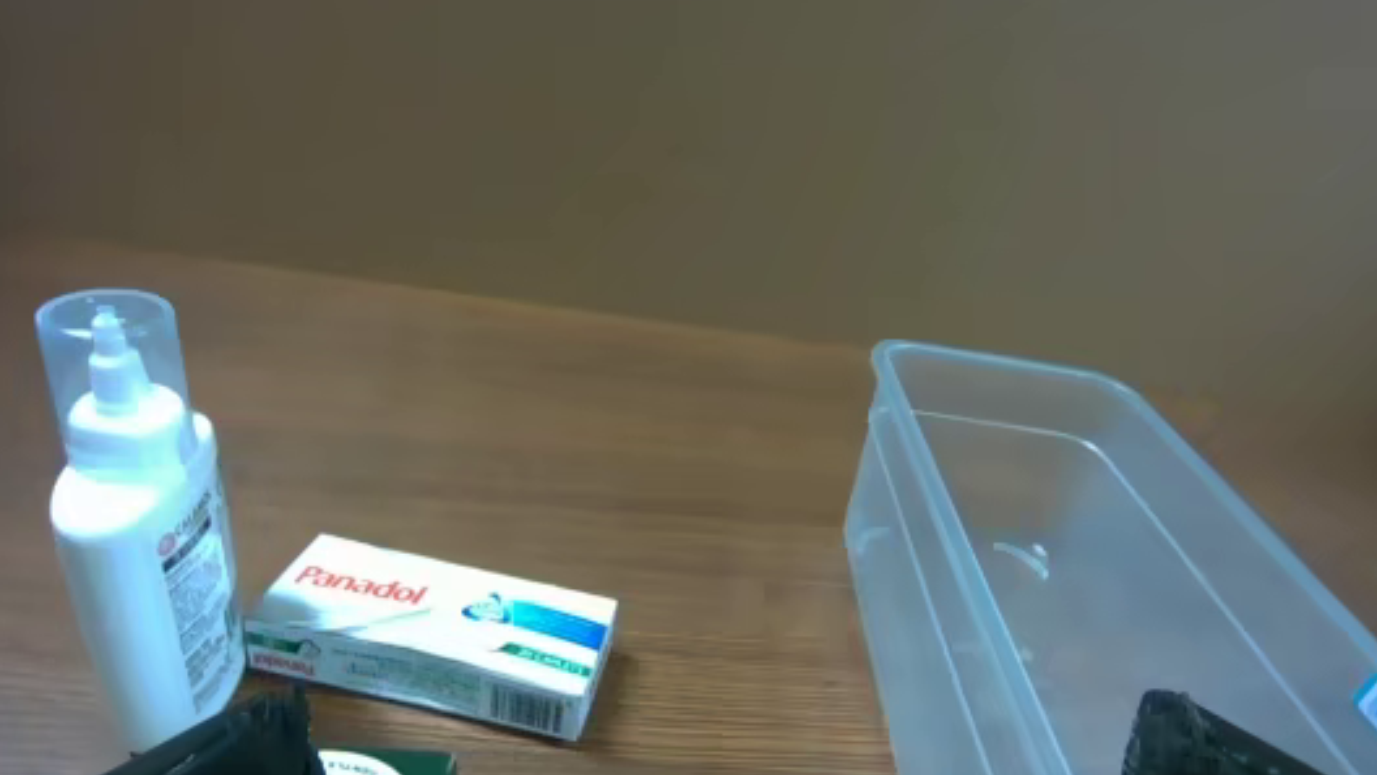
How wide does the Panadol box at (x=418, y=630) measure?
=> 0.051 m
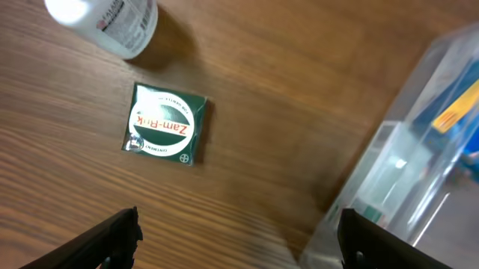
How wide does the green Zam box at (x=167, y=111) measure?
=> 0.061 m
